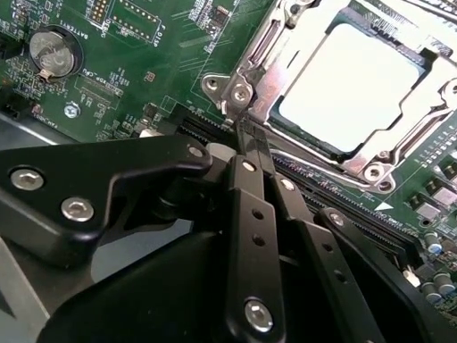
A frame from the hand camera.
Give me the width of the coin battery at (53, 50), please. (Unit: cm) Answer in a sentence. The coin battery at (53, 50) has a width of 2.2 cm.
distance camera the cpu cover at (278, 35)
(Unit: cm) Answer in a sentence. From the lens, the cpu cover at (278, 35) is about 13.3 cm away.
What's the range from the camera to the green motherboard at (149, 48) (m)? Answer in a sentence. Measured from the camera, the green motherboard at (149, 48) is 0.149 m away.
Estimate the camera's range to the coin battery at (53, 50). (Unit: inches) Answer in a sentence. The depth of the coin battery at (53, 50) is 5.9 in.
